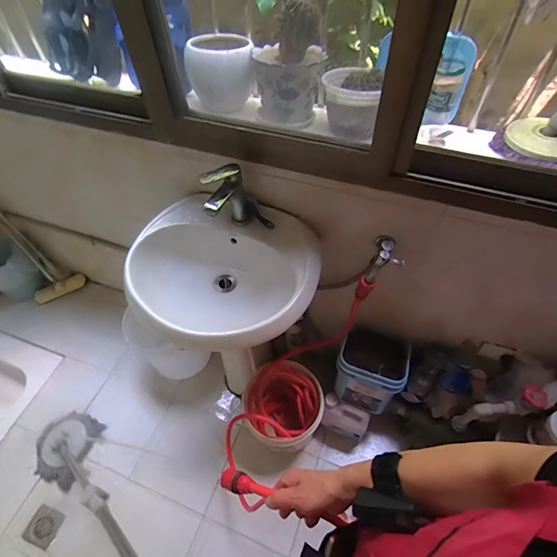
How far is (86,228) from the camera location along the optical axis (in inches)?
54.37

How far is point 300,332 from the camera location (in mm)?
1309

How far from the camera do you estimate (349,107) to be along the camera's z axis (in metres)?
0.746

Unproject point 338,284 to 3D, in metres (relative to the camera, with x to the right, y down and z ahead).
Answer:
(0.172, 0.017, 1.064)

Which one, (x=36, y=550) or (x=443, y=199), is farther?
(x=36, y=550)

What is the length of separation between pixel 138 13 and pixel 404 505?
887mm

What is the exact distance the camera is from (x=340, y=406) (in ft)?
3.859

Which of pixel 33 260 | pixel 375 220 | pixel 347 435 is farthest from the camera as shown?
pixel 33 260

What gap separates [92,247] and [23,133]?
0.457 m

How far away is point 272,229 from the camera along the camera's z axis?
0.919 meters

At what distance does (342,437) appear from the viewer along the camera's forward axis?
4.154ft

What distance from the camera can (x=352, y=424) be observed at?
117.9 cm

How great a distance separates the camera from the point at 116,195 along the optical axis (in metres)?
1.171

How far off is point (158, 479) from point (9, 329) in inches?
39.73

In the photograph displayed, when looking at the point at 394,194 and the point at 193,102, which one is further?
the point at 193,102

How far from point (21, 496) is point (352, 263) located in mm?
1327

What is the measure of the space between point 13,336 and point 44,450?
56.7 cm

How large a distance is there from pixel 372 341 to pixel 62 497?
3.732 feet

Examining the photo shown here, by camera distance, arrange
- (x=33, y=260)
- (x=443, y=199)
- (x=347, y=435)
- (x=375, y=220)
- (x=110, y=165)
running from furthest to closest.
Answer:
(x=33, y=260) → (x=347, y=435) → (x=110, y=165) → (x=375, y=220) → (x=443, y=199)

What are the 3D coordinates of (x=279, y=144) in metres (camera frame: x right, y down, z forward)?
(0.003, -0.290, 0.795)

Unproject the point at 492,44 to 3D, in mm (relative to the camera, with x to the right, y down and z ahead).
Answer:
(758, -830, 1297)

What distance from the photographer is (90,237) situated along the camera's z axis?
55.52 inches

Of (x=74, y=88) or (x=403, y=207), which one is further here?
(x=74, y=88)
